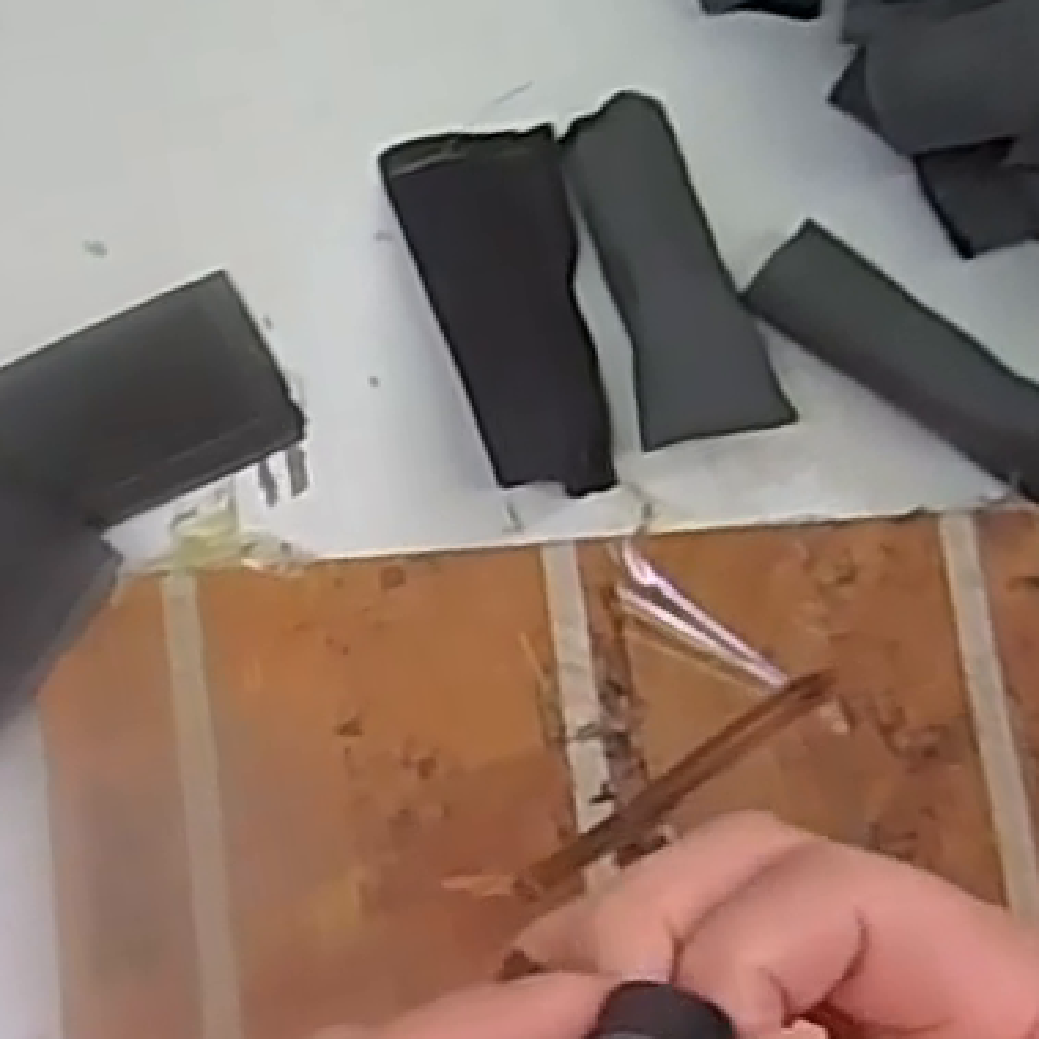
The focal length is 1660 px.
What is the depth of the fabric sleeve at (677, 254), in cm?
46.6
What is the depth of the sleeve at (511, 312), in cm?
46.4
